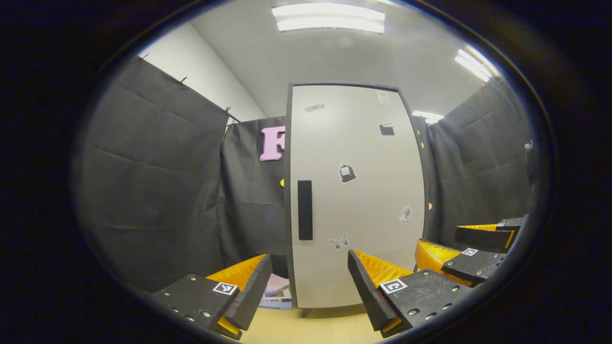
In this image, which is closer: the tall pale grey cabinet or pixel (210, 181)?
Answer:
The tall pale grey cabinet.
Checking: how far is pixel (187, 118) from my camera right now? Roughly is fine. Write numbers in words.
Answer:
Seventy-six centimetres.
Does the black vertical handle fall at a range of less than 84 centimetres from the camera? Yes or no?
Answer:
Yes.
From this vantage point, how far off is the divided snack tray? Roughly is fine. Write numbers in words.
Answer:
Divided snack tray not found.
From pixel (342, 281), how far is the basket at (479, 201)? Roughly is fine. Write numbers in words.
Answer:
Not in the image.
